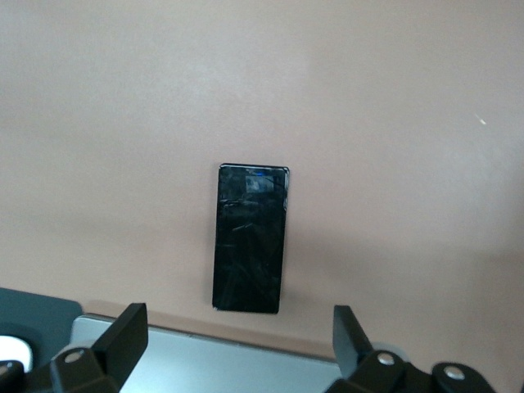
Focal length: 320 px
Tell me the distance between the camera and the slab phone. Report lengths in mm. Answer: 328 mm
